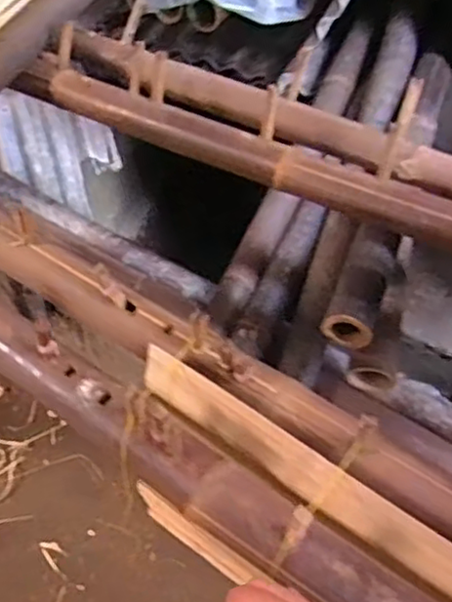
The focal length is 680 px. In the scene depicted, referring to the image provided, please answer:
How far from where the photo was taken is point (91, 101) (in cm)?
104.3

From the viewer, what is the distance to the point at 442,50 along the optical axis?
4.600 feet

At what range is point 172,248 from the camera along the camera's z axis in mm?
2486

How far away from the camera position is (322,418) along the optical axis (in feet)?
2.275

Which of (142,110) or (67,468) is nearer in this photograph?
(142,110)

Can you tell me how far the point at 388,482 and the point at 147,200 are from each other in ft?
6.196

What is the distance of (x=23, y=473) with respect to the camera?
1.582m

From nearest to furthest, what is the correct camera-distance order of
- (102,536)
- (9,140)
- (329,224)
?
(329,224) → (102,536) → (9,140)

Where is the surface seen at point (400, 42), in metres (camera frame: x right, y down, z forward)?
(0.339, -0.507, 1.413)

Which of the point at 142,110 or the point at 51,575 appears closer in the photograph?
the point at 142,110

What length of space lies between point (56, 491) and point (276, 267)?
74.8 centimetres

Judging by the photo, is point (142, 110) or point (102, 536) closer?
point (142, 110)

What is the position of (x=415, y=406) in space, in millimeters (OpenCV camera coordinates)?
(360, 205, 1343)

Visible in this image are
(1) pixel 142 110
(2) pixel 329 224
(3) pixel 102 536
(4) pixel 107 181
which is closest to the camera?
(1) pixel 142 110

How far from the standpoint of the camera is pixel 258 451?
0.696 meters

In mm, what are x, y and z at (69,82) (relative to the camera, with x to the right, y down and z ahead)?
(-243, -337, 1049)

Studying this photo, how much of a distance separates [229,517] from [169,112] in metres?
0.620

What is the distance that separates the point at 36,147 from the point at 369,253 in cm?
99.7

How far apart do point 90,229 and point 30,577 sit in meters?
0.801

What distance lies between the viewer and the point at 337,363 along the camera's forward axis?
1331 mm

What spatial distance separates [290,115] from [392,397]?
0.617 m

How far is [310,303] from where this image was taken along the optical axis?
1334 millimetres

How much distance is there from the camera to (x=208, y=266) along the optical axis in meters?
2.517
